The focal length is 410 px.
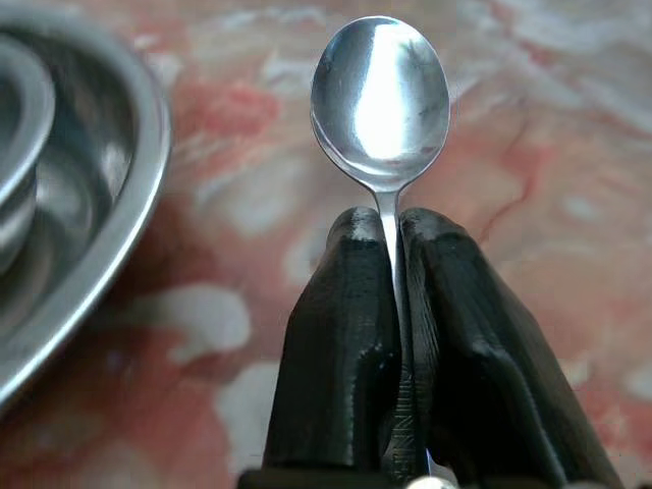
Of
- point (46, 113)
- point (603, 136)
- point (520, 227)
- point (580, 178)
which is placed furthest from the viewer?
point (603, 136)

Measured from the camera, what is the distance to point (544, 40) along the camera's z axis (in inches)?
9.93

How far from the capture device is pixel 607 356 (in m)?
0.12

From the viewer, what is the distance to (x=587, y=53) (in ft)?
0.81

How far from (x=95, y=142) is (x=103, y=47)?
0.03 meters

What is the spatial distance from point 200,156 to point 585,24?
27.2 centimetres

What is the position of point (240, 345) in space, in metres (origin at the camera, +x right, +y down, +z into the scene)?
(-0.024, 0.029, 0.116)

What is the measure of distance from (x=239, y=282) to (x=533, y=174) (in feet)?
0.42

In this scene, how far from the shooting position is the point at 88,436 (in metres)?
0.10

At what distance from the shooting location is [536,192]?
16.3cm

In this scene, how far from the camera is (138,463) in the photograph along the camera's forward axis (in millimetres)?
96

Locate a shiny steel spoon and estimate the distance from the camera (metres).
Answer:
[381,94], 0.121 metres

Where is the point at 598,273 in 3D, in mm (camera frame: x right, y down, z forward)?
(93, 11, 139)

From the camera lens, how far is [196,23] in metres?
0.24

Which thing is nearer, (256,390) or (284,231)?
(256,390)

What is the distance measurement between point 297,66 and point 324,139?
108 mm

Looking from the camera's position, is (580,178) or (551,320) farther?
(580,178)

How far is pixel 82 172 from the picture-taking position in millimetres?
140
